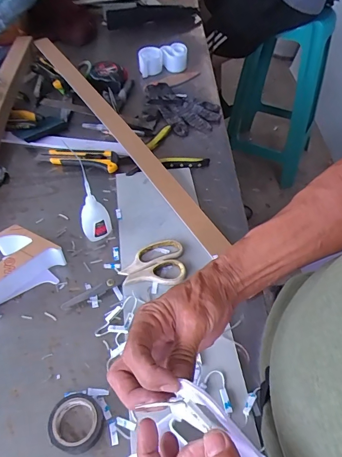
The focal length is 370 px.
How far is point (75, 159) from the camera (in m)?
0.69
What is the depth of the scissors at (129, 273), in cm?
53.6
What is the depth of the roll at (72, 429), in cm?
40.5
